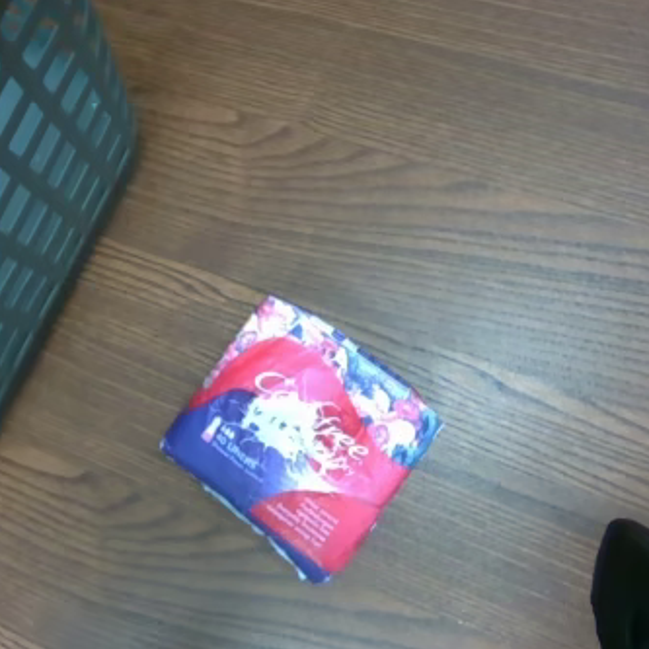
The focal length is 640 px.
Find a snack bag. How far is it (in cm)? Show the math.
Location: (301, 435)
Edge pixels: (213, 370), (384, 504)
Size in pixels = √((384 - 213)² + (504 - 370)²) = 217 px
Actual size ≈ 12.8 cm
Depth = focal length × actual size / size in pixels = 640 × 12.8 / 217 = 37.8 cm
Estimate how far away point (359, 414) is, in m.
0.371
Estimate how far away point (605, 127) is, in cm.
43.1
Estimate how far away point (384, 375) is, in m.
0.382
